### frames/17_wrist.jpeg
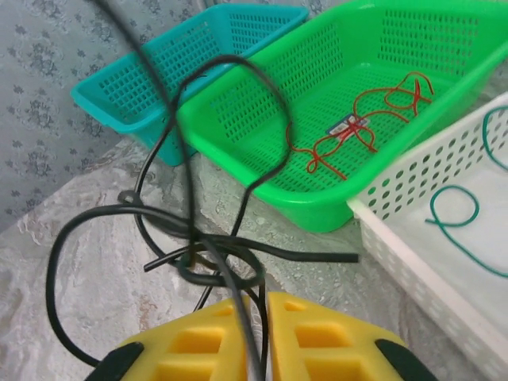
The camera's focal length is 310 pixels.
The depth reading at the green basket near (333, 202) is 23.2 centimeters.
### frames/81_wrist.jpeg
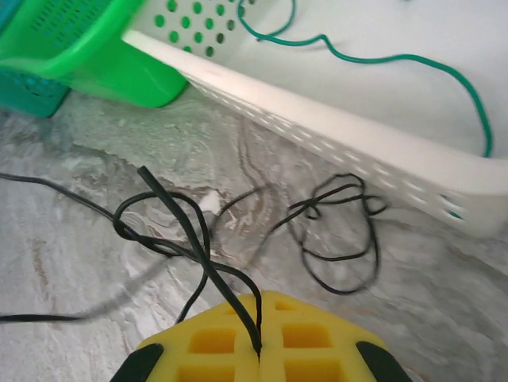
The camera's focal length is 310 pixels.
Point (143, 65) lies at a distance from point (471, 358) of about 27.0 centimeters.
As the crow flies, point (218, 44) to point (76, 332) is 25.8 centimeters.
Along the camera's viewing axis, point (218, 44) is 26.5 centimeters out.
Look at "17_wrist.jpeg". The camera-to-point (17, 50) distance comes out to 46.5 centimeters.
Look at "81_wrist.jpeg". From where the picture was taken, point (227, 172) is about 22.7 centimeters away.
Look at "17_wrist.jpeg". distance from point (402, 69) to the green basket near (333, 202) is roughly 34.4 centimeters
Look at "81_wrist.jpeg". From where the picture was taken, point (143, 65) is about 24.6 centimeters away.
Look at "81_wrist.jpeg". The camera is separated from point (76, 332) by 23.6 centimeters.
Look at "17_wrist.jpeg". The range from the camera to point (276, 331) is 6.8 centimeters.
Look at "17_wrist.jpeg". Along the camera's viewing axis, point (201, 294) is 31.7 centimeters out.
